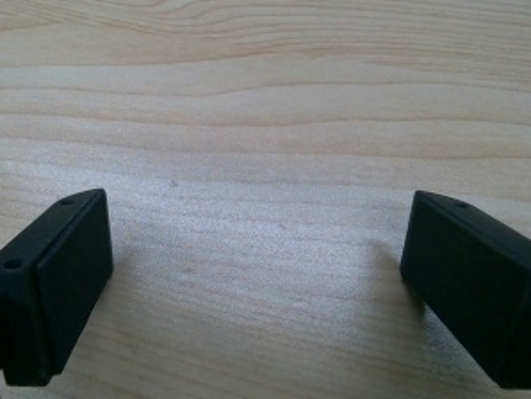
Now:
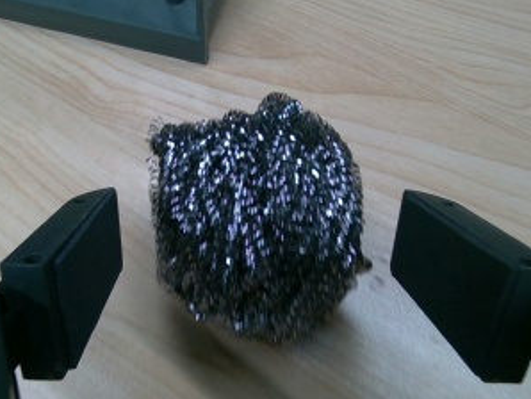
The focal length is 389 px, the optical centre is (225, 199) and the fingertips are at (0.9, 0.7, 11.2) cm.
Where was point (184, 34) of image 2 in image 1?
out of view
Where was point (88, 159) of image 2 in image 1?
out of view
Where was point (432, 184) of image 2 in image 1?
[52, 109]
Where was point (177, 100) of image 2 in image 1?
out of view
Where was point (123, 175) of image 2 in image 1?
out of view
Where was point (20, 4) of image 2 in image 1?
out of view
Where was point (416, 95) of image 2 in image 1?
[43, 20]
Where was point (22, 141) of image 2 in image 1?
out of view
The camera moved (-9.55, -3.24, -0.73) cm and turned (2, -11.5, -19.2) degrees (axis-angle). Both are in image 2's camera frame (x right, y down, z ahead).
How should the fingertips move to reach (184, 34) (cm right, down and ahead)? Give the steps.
Match in image 1: out of view, so can't triangulate
Estimated depth ≈ 16.7 cm
Right of the camera = (x − centre x) × depth / focal length = (184 − 225) × 16.7 / 389 = -1.8 cm
Down from the camera = (y − centre y) × depth / focal length = (34 − 199) × 16.7 / 389 = -7.1 cm
Offset = (right, down, depth) − fingertips = (-1.8, -7.1, 16.7) − (0.9, 0.7, 11.2) = (-2.7, -7.8, 5.5) cm
If I closed now, would that point be between the fingertips? no
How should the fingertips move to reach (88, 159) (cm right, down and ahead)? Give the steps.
Match in image 1: out of view, so can't triangulate
Estimated depth ≈ 15.1 cm
Right of the camera = (x − centre x) × depth / focal length = (88 − 225) × 15.1 / 389 = -5.3 cm
Down from the camera = (y − centre y) × depth / focal length = (159 − 199) × 15.1 / 389 = -1.6 cm
Offset = (right, down, depth) − fingertips = (-5.3, -1.6, 15.1) − (0.9, 0.7, 11.2) = (-6.2, -2.3, 3.9) cm
If I closed now, would that point be between the fingertips? no
